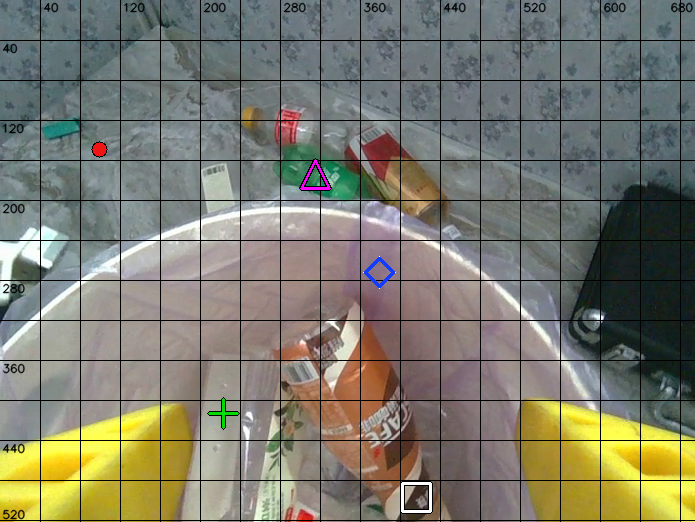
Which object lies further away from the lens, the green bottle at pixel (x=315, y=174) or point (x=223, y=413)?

green bottle at pixel (x=315, y=174)

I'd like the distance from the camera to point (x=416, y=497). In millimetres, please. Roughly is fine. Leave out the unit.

249

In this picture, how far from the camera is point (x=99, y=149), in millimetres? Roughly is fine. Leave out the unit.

629

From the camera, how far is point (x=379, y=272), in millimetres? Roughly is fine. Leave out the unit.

234

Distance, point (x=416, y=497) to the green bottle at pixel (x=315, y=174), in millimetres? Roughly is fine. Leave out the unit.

374

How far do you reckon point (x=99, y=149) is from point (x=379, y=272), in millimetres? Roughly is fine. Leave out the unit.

582

